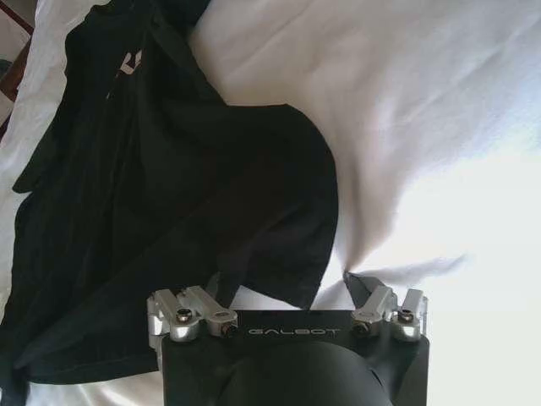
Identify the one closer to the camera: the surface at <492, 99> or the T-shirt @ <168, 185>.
The surface at <492, 99>.
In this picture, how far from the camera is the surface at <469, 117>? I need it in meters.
About 0.179 m.
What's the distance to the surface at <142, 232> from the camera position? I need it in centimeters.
About 29.6 cm.
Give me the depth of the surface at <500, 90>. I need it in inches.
About 6.8 in.
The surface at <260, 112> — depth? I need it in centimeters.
About 25.1 cm.
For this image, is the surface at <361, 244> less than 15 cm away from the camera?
No.
